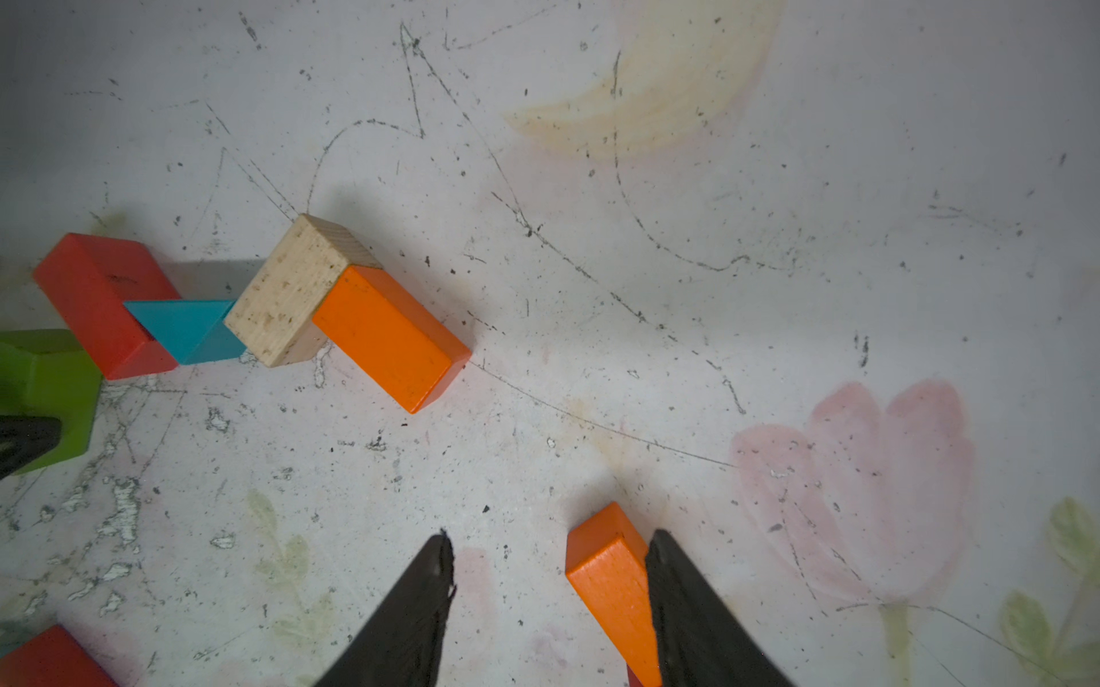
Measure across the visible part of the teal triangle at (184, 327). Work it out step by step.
True size ~ 2.7 cm
Endpoints: (184, 300), (185, 364)
Size in the image = sqrt((185 - 184)**2 + (364 - 300)**2) = 64 px
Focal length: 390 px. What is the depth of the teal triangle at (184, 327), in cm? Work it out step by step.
Distance from the camera = focal length * true size / size in the image = 390 * 2.7 / 64 = 16.5 cm
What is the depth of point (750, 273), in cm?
17.6
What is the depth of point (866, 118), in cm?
16.7
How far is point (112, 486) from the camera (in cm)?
21.7
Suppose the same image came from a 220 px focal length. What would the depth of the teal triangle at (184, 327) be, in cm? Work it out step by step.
Distance from the camera = focal length * true size / size in the image = 220 * 2.7 / 64 = 9.3 cm
